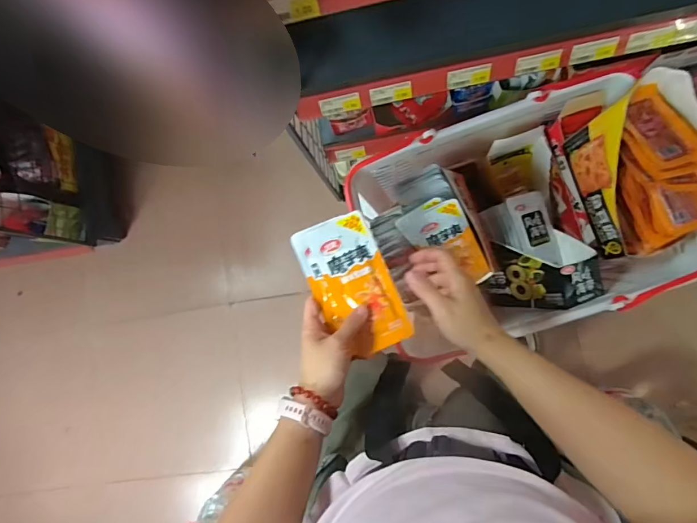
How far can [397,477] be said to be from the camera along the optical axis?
34.4cm

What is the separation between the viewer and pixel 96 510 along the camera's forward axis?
138.1cm

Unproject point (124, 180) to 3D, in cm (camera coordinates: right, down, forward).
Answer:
(-70.3, -25.4, 137.8)

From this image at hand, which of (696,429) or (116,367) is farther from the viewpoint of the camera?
(116,367)

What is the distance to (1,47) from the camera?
1128 millimetres

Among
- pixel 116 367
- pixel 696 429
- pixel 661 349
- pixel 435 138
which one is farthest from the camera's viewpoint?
pixel 116 367

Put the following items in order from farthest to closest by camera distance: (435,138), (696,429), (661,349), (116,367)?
1. (116,367)
2. (661,349)
3. (696,429)
4. (435,138)

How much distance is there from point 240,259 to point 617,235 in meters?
1.026

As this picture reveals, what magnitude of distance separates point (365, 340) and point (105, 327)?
3.863 ft

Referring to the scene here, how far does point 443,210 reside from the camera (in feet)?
1.857

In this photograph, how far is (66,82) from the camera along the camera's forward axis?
1262mm

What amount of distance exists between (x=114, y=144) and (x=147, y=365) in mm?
705

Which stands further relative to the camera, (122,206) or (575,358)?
(122,206)

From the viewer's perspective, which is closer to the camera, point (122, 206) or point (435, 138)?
point (435, 138)

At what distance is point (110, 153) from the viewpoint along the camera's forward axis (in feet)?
4.400

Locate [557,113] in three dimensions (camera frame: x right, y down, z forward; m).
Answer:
(0.314, -0.221, 0.655)

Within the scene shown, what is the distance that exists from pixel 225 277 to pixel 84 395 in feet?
1.960

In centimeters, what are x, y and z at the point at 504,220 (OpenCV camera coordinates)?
(23.7, -6.2, 66.3)

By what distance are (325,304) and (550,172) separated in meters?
0.445

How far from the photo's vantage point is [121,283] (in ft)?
4.456

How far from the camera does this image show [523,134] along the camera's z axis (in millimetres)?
664

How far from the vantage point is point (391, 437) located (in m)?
0.420

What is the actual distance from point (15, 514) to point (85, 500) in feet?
0.665
